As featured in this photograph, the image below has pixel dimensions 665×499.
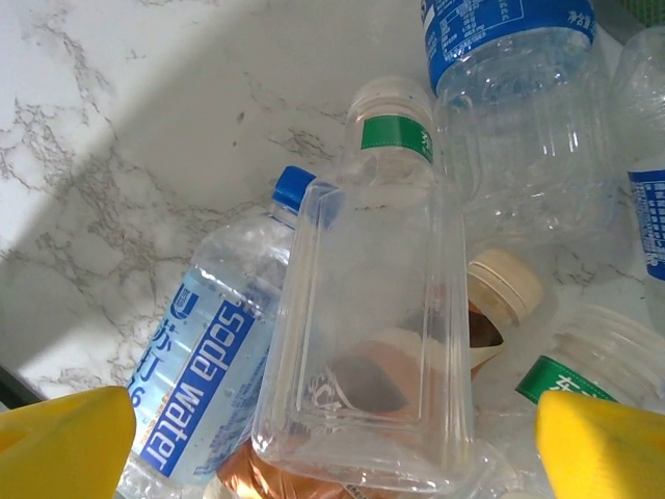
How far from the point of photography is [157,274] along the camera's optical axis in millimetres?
242

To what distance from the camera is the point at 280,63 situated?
237 mm

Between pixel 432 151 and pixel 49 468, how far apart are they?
0.507ft

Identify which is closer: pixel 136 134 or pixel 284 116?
pixel 284 116

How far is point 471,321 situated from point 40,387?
26.1 cm

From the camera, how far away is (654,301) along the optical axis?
17.6cm

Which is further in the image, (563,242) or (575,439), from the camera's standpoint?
(563,242)

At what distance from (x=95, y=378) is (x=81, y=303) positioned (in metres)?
0.047

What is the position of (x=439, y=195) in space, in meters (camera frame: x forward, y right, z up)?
(0.153, 0.040, 0.021)

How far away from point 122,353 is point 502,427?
0.212m

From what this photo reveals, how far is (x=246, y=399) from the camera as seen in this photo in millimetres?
169

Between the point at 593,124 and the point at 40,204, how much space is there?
0.314m

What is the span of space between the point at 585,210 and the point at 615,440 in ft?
0.323

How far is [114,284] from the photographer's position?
248 millimetres

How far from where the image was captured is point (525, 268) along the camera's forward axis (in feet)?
0.554

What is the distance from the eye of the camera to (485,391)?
19.3cm

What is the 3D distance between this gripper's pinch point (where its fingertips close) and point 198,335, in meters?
0.094

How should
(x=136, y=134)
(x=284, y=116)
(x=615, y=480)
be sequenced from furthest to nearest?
(x=136, y=134)
(x=284, y=116)
(x=615, y=480)

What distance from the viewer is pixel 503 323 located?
167mm

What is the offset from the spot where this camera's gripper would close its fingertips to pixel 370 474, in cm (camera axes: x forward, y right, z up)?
(1.1, 0.9, -2.1)

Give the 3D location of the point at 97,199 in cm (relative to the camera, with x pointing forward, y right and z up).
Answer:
(25.8, -14.9, 3.4)

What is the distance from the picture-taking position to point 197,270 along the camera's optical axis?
0.174m

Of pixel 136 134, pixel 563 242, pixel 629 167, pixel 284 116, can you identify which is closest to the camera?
pixel 629 167

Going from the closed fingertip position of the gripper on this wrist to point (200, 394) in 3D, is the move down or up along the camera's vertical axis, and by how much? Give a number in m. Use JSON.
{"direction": "down", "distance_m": 0.022}

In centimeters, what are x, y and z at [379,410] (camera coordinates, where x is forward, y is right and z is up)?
(10.7, 1.2, -4.1)

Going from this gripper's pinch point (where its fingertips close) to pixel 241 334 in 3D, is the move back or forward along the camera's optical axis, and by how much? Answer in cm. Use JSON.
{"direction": "forward", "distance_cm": 7.3}

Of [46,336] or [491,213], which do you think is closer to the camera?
[491,213]
